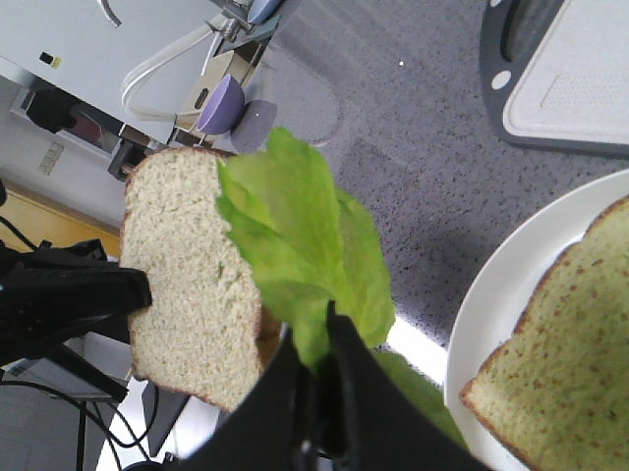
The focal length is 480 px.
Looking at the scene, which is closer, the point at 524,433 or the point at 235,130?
the point at 524,433

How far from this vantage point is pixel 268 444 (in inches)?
2.63

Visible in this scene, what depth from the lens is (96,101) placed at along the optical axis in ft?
4.855

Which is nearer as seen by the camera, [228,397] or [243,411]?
[243,411]

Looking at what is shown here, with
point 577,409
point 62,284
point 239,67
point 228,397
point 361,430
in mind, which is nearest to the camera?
point 361,430

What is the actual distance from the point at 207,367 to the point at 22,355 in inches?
4.41

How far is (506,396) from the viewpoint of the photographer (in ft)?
0.723

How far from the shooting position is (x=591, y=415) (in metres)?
0.187

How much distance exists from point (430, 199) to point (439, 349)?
0.392 ft

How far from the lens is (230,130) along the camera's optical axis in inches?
39.28

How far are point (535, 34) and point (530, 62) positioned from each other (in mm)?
28

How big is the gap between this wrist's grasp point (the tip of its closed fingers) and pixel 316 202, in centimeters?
3.7

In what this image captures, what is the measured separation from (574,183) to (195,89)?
1370 mm

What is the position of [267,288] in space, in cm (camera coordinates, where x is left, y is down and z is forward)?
(1.0, 1.4, 10.7)

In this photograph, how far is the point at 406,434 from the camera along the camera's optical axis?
0.068 m

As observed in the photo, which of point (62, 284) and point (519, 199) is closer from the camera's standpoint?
point (62, 284)

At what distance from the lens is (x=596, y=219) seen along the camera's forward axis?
0.228 meters

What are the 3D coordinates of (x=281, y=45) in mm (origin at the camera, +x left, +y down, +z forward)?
(59, -354, 962)

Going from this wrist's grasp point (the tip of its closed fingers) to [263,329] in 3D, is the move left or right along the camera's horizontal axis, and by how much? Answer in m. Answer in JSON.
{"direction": "left", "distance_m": 0.026}

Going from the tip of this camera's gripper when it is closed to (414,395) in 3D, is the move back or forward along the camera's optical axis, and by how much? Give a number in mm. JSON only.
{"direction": "forward", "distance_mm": 20}

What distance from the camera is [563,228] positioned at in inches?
9.90

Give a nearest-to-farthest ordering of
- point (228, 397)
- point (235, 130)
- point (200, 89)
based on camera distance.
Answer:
point (228, 397) < point (235, 130) < point (200, 89)

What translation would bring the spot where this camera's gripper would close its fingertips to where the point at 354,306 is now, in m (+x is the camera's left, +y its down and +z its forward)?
(-0.008, -0.010, 0.011)

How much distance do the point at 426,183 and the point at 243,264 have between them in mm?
197

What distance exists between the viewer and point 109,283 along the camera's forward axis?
0.272 m

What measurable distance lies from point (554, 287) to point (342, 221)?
143 millimetres

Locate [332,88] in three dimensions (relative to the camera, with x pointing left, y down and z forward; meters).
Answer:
(-0.028, -0.178, 0.635)
